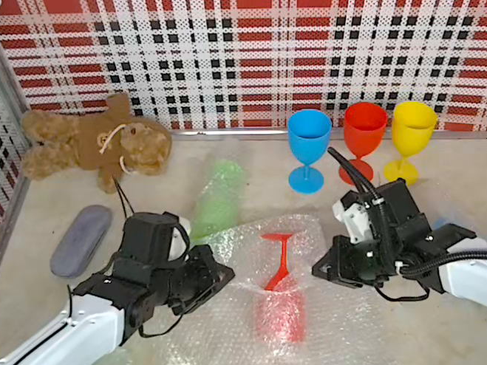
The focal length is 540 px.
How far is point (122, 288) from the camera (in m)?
0.641
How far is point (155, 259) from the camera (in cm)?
70.1
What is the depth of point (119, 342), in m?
0.614
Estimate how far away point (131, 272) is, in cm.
68.1
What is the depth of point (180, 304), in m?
0.754
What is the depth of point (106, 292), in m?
0.625
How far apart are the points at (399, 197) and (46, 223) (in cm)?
71.6
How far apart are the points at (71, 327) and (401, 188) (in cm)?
43.6
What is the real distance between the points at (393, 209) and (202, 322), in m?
0.389
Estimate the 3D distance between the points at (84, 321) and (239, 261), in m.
0.348
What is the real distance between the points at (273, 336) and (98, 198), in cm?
52.4
